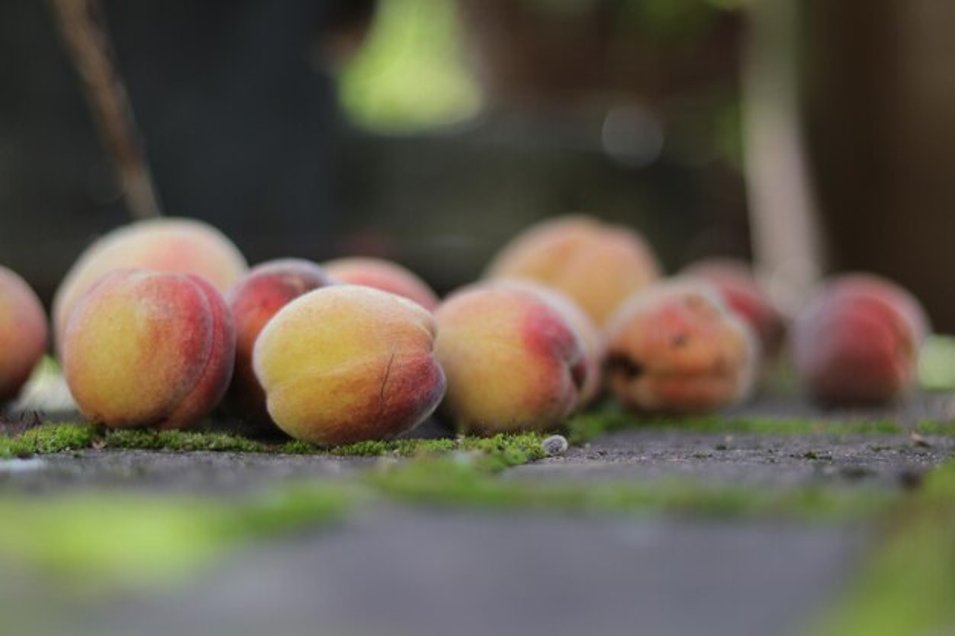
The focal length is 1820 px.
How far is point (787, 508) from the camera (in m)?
0.397
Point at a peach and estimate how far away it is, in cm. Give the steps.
Pixel: (151, 256)
Edge pixels: (63, 279), (231, 241)
Size in pixels = sqrt((231 - 63)^2 + (279 - 241)^2) = 172 px
Physical size ≈ 6.3 cm
Depth = focal length * physical size / size in pixels = 1820 * 6.3 / 172 = 66.7 cm
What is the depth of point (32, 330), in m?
0.633
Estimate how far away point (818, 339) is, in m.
0.764
